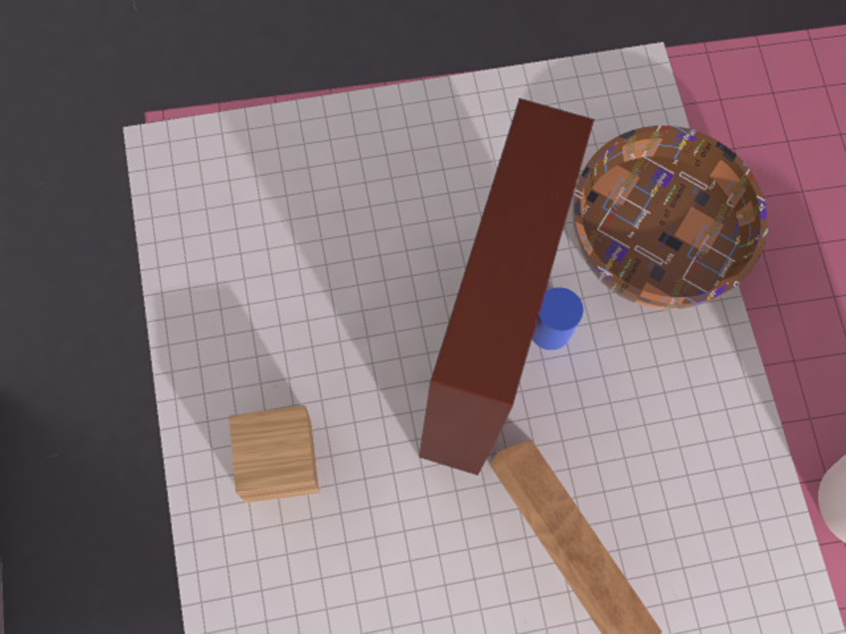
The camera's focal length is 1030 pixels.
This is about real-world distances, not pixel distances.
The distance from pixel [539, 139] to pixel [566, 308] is 15.3 cm.
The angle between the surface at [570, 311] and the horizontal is 0 deg.
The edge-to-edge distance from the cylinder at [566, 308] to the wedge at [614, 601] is 5.9 cm.
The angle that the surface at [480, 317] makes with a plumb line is 90 deg.
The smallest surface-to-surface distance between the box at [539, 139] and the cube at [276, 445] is 6.2 cm.
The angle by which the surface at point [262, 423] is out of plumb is 90 deg.
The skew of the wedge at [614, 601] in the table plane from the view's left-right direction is 57 deg.
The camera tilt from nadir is 18 deg.
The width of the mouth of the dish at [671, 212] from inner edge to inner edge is 11.4 cm.
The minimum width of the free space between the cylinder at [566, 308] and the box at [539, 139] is 0.4 cm.
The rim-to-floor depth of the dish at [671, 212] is 2.6 cm.
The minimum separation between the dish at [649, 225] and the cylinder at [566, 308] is 2.6 cm.
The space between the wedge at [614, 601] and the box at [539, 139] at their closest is 0.5 cm.
